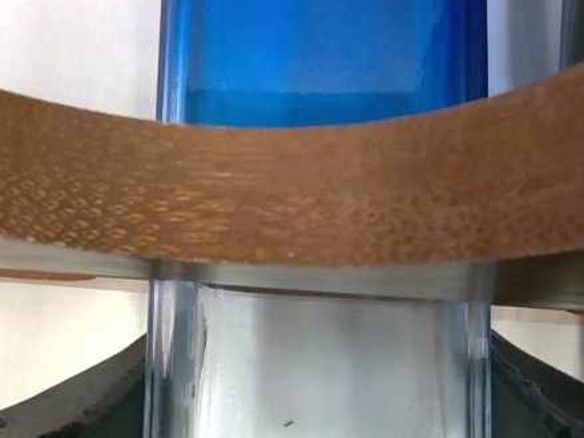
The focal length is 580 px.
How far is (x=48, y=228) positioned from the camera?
0.070m

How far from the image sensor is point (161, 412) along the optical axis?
0.100 metres

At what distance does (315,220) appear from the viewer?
69mm

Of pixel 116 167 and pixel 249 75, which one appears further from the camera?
pixel 249 75

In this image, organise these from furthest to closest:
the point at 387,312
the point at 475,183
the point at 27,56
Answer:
the point at 27,56 > the point at 387,312 > the point at 475,183

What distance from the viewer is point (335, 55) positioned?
4.33 inches

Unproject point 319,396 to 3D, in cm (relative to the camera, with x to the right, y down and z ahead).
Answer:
(0.5, 3.3, 10.6)

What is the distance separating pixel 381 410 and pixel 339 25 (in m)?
0.073

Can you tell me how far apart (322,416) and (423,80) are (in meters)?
0.066

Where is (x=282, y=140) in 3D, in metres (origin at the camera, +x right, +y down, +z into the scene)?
(-0.001, -0.010, 0.074)

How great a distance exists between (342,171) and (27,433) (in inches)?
1.90

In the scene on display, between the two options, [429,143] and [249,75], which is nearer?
[429,143]

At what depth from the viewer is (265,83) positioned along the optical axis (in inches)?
4.24

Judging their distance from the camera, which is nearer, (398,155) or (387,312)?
(398,155)

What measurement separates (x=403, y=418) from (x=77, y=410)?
2.27 inches

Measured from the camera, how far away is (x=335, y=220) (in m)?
0.068

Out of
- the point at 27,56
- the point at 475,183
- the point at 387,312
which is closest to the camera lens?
the point at 475,183

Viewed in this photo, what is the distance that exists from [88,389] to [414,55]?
82mm

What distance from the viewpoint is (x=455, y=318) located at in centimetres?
10.8

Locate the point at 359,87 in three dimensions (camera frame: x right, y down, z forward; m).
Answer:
(0.013, -0.025, 0.109)

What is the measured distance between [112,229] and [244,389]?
4.8 centimetres

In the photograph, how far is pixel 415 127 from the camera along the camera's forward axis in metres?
0.067

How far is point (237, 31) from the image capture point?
4.23 inches
